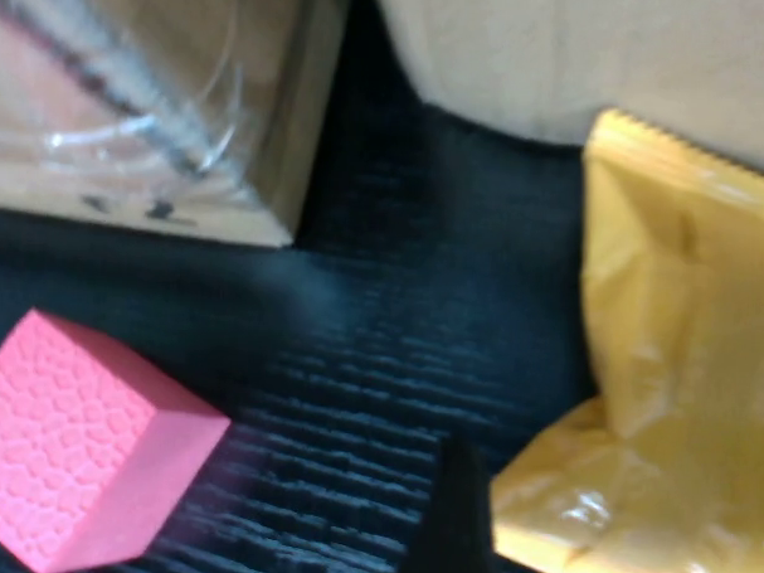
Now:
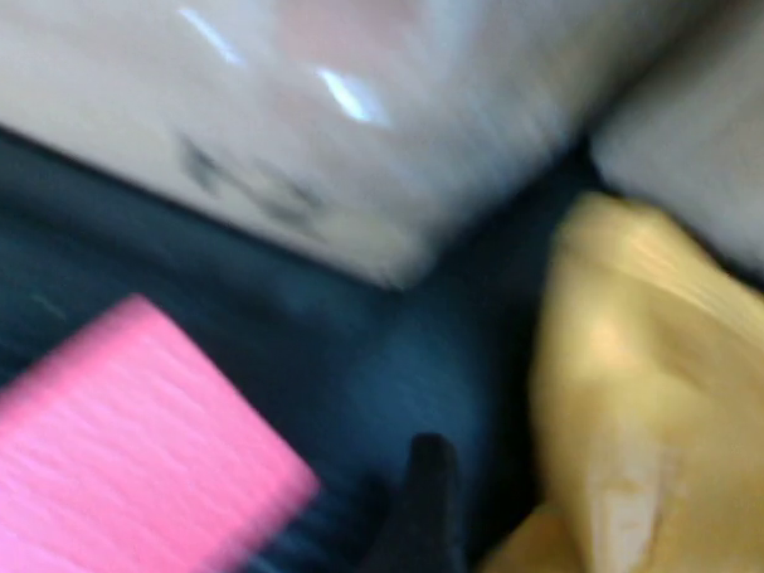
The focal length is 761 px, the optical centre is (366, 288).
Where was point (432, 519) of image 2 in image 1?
on the gripper
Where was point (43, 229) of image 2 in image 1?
[37, 286]
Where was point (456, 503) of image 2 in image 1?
on the gripper
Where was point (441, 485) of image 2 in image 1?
on the gripper
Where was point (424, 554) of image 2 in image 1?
on the gripper
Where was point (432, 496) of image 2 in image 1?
on the gripper
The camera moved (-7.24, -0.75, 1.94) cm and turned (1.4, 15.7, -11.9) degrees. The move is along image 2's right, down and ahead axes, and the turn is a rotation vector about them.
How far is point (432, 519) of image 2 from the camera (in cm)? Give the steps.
Match in image 1: it moves with the camera, so can't triangulate
Depth by eye ≈ 8.9 cm
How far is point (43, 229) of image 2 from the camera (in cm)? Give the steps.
Match in image 1: (37, 286)
Lens distortion: small
With the camera's turn undone = (37, 286) rotated by (-1.4, -15.7, 11.9) degrees = (-242, 202)
Disparity in x = -242 - 43 = -285 px
Pixels from centre = -242 - 366 = -608 px
Depth = (focal length × move right - pixels from centre × move ahead) / disparity = (761 × (-7.24) - (-608) × 1.94) / (-285) = (-5509.64 - (-1179.52)) / (-285) = -4330.12 / (-285) = 15.2 cm
